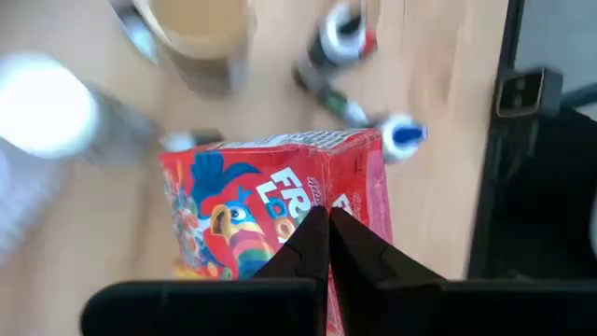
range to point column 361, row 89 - 11.9 inches
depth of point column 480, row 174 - 13.2 inches
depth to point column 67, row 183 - 9.7 inches
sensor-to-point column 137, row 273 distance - 10.2 inches
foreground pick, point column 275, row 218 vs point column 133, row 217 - point column 275, row 218
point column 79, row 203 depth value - 9.8 inches
